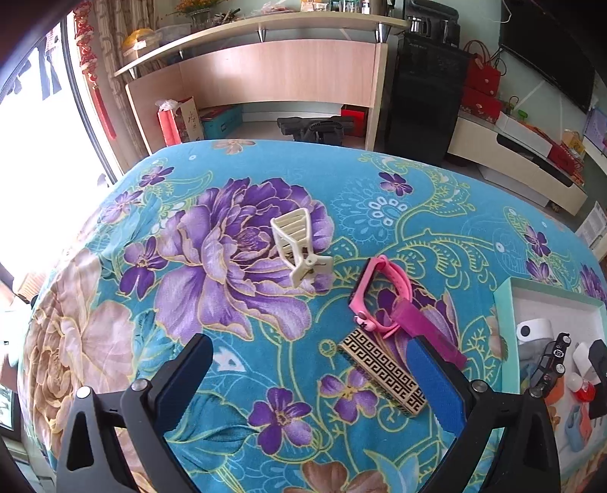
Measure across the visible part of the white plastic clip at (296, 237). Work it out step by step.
Physical size ~ 5.2 cm
Edges: (286, 213), (314, 275)
Size in pixels = sqrt((314 - 286)**2 + (275 - 213)**2) = 68 px
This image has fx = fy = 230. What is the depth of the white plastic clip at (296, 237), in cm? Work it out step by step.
Distance from the camera = focal length * physical size / size in pixels = 230 * 5.2 / 68 = 17.6 cm
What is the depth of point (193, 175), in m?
0.289
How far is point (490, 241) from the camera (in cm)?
21.5
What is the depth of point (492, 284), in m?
0.189
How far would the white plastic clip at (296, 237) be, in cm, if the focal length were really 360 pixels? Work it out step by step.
Distance from the camera = focal length * physical size / size in pixels = 360 * 5.2 / 68 = 27.5 cm
